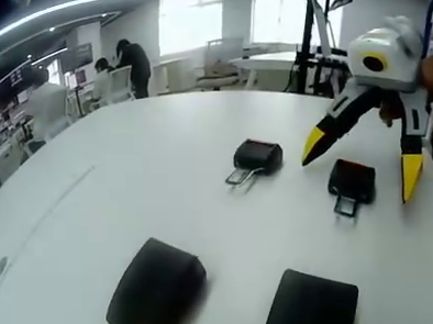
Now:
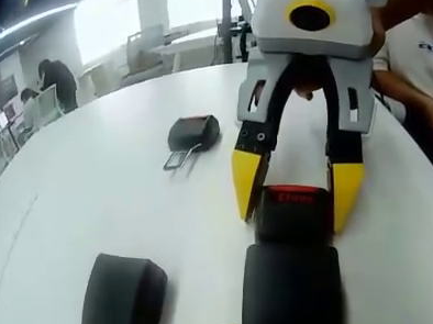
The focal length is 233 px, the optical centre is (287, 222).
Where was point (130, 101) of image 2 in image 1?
[202, 107]
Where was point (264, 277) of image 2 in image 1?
[293, 297]
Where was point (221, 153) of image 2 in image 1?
[281, 179]
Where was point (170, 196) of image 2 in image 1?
[226, 207]
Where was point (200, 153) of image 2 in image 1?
[261, 176]
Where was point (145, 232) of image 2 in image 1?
[196, 231]
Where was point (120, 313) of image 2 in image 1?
[156, 292]
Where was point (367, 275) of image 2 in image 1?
[382, 320]
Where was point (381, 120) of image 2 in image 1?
[432, 180]
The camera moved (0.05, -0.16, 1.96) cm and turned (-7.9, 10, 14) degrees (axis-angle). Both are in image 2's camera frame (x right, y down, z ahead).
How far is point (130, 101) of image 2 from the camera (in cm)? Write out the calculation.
Match in image 1: (202, 107)
Lens distortion: too large to triangulate
Estimated depth: about 37.2 cm
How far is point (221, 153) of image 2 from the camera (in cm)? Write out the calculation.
Match in image 1: (281, 179)
Lens distortion: too large to triangulate
Estimated depth: about 23.0 cm
